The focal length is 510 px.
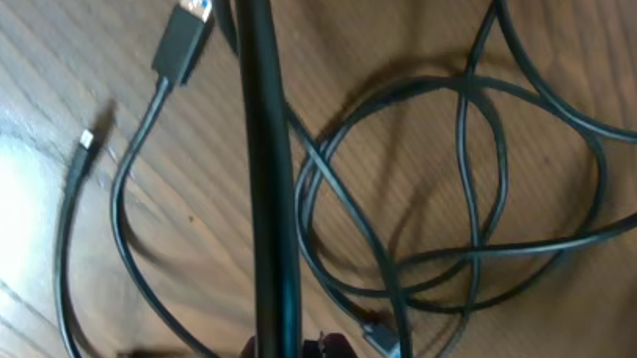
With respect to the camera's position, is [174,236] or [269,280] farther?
[174,236]

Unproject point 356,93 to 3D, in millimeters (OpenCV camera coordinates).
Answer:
(17, -38, 231)

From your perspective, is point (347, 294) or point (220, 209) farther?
point (347, 294)

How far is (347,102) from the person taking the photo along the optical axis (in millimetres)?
232

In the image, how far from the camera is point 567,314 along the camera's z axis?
331mm

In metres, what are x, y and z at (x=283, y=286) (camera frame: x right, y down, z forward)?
(-0.005, 0.014, 0.068)

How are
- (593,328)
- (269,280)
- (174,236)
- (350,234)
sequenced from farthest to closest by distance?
(593,328)
(350,234)
(174,236)
(269,280)

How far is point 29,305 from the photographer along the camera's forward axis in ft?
0.74

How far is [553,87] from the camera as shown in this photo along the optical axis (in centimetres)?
26.0

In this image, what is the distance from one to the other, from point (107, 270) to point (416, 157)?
15.6cm

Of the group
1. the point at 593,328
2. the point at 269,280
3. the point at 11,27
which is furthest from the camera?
the point at 593,328

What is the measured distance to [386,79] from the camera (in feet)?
0.76

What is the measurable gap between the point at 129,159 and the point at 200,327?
9.6 cm

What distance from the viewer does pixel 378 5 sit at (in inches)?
8.61

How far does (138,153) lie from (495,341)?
243 mm

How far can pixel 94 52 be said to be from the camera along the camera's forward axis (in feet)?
0.64

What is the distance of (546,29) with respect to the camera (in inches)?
9.70

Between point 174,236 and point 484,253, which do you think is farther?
point 484,253

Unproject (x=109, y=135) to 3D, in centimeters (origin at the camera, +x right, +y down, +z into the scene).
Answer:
(-8.7, -1.8, 20.7)

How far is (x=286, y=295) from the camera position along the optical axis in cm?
6.8

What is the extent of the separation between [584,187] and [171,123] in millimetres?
228

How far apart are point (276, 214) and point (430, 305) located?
243mm

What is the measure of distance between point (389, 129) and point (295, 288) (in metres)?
0.18
